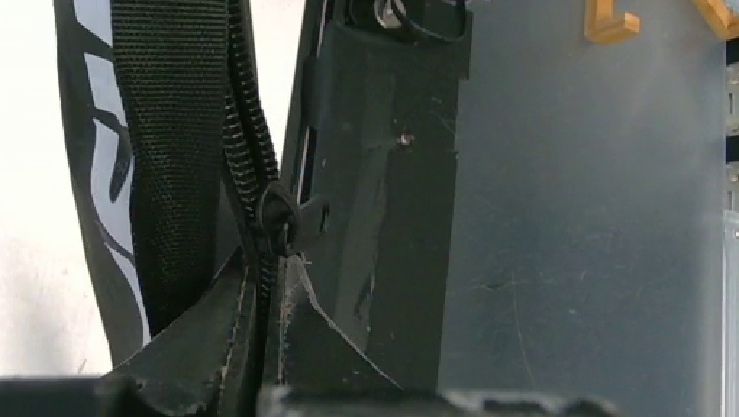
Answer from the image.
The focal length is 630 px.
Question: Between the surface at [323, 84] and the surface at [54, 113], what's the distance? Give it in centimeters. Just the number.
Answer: 20.0

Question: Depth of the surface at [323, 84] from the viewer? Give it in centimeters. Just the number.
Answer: 48.5

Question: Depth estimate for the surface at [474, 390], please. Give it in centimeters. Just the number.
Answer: 53.5

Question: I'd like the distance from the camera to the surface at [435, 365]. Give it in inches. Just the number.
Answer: 20.3

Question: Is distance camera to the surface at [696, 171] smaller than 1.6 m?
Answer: Yes

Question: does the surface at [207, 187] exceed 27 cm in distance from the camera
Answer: No

